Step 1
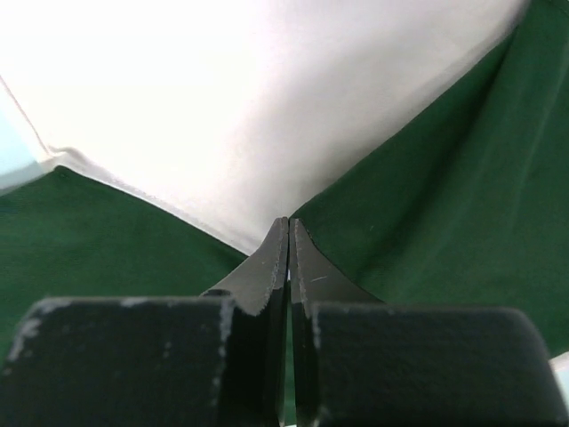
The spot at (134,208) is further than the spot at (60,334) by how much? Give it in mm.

133 mm

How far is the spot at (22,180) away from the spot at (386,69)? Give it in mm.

186 mm

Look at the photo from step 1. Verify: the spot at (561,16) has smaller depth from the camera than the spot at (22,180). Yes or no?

yes

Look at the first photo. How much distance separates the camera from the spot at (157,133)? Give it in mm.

162 mm

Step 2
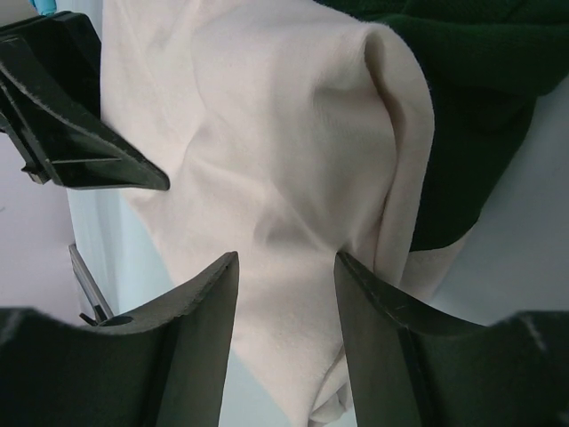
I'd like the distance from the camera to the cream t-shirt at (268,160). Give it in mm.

146 mm

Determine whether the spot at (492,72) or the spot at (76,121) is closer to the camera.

the spot at (492,72)

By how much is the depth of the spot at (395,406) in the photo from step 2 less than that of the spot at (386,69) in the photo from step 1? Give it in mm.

81 mm

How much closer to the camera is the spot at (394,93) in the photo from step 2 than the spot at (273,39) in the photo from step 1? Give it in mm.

34 mm

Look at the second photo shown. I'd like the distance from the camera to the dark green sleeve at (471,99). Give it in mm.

117 mm

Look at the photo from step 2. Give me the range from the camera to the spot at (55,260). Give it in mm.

843 mm

